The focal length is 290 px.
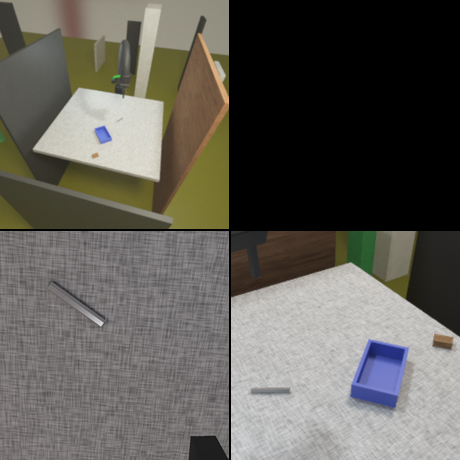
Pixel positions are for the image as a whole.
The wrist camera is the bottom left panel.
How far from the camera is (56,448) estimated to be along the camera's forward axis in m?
0.38

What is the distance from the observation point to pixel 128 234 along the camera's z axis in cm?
29.7

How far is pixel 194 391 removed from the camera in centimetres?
34.9

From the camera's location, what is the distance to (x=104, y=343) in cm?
33.3

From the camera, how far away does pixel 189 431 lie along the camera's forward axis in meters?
0.37

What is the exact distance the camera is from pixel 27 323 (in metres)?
0.33

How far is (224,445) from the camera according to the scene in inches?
14.65

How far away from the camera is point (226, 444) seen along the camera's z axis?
372mm

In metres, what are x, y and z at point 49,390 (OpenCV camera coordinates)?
(-0.078, 0.054, 0.352)

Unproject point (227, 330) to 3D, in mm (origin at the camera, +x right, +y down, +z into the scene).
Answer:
(126, -17, 326)

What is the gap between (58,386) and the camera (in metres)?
0.35
